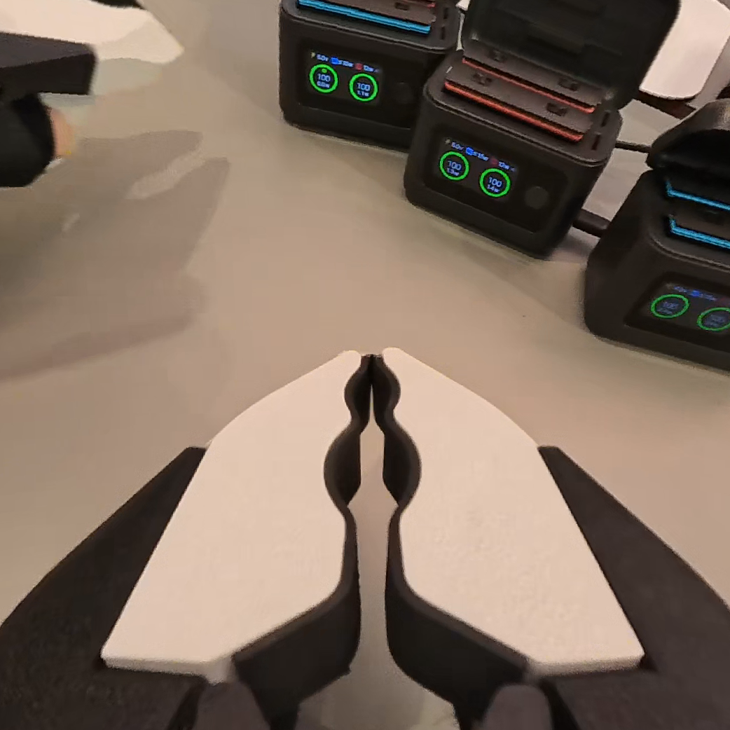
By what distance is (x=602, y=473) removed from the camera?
0.193 m

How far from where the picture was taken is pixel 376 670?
0.149m

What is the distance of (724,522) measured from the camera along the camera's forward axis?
0.188 m

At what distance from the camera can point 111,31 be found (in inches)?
7.00

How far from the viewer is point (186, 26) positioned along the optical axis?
313mm

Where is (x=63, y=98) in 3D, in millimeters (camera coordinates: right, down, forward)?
(-92, -80, 179)

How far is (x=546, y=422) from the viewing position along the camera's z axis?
0.662ft

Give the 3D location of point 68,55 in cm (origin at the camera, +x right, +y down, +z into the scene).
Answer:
(-8.0, -8.3, 15.9)

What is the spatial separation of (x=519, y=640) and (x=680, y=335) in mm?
187

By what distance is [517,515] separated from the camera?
0.081m

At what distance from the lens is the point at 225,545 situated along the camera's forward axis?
77mm

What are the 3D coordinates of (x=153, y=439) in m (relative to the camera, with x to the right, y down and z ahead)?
(-0.066, 0.025, 0.179)

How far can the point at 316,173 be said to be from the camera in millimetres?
262

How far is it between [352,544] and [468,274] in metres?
0.179

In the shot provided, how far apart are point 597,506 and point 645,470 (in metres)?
0.132
